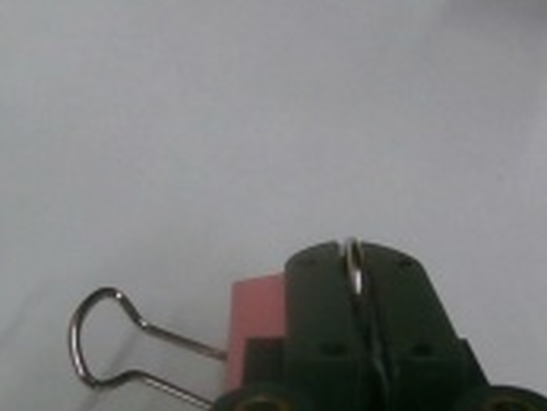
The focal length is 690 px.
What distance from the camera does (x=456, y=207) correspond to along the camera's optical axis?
189 mm

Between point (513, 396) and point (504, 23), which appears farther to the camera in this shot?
point (504, 23)

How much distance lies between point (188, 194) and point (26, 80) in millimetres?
48

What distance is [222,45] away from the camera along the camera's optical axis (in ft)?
0.65

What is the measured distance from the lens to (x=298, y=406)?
0.07 m

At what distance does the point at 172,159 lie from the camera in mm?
166

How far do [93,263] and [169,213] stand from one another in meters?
0.02

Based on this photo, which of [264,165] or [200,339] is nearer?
[200,339]

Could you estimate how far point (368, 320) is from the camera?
9.1 cm

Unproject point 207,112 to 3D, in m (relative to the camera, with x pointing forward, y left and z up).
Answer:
(0.180, 0.017, 0.024)

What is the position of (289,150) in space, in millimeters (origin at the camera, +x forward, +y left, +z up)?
(181, -4, 14)

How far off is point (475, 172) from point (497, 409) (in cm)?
13.9

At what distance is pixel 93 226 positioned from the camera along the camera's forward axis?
14.7 cm

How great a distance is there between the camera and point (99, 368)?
12.8 centimetres

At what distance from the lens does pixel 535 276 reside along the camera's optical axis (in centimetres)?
18.2

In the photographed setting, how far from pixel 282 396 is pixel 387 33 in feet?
0.59

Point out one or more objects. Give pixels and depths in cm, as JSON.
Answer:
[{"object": "pink binder clip", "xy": [254, 320], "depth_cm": 10.2}]
